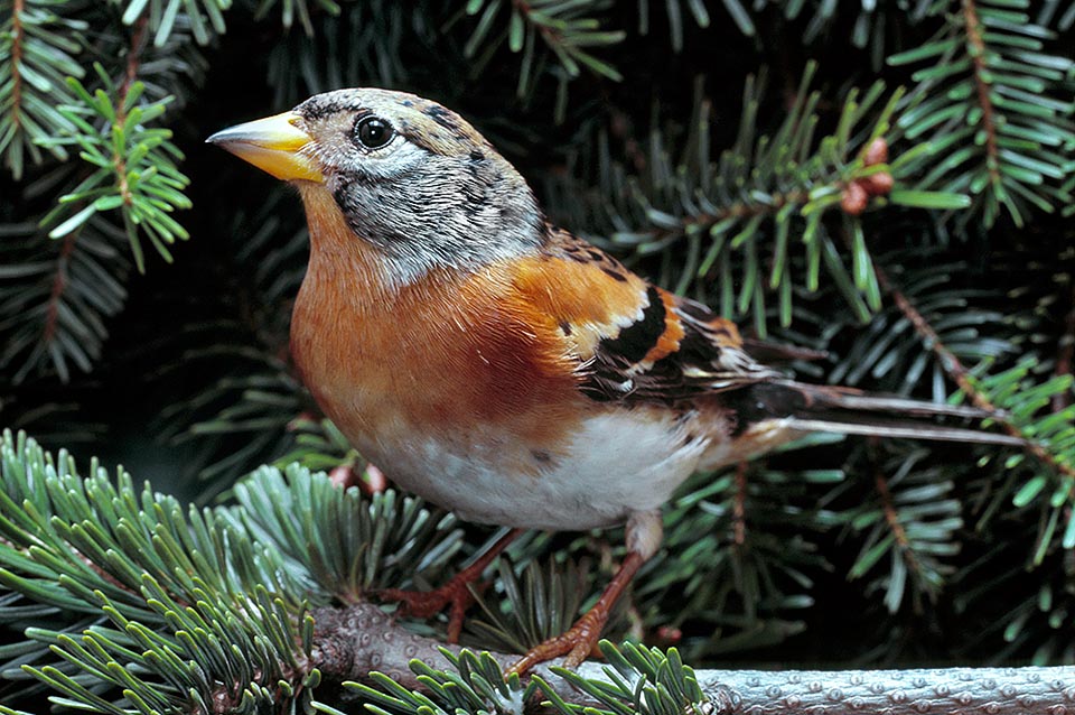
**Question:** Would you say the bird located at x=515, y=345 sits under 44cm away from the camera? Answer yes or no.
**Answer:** Yes.

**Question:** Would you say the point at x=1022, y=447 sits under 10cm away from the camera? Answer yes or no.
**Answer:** No.

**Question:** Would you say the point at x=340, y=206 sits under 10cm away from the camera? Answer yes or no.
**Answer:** No.

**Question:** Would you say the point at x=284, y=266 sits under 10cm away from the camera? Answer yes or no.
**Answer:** No.

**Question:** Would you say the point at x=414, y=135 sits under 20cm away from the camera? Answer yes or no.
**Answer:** No.

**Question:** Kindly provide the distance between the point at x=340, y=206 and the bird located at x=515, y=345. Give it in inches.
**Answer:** 1.4in.

